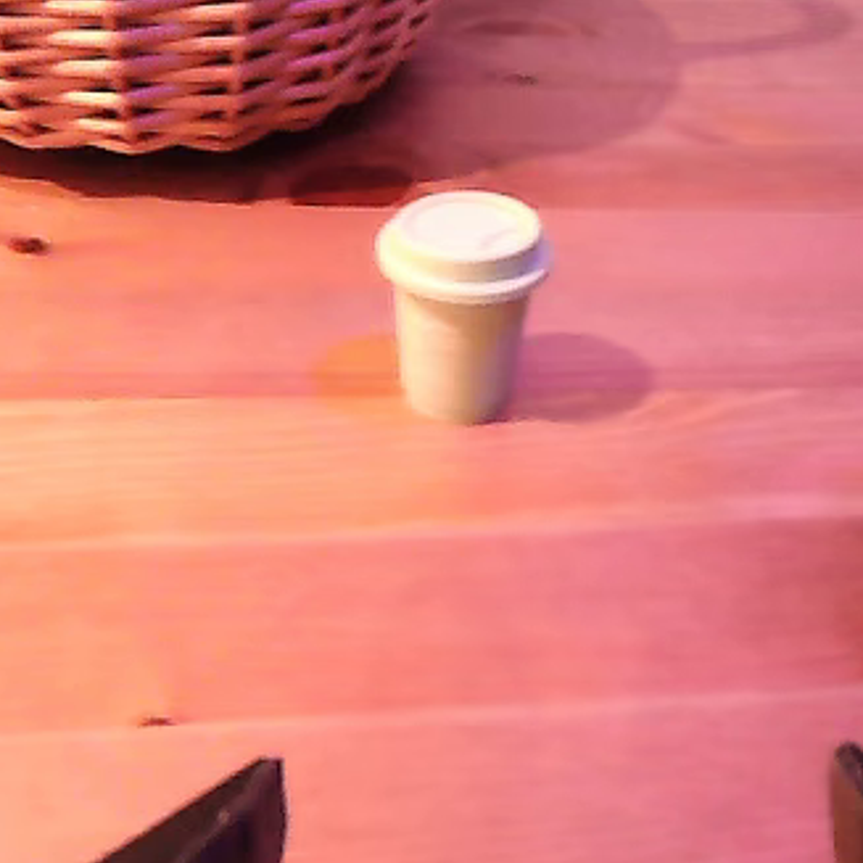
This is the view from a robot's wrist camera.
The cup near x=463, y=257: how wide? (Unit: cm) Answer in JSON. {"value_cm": 2.9}
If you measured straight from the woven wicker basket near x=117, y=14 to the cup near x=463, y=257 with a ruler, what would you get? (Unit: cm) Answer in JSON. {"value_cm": 12.4}
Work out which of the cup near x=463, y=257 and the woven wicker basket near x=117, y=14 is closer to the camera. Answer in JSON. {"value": "cup"}
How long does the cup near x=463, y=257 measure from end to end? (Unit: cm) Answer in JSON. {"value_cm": 4.9}
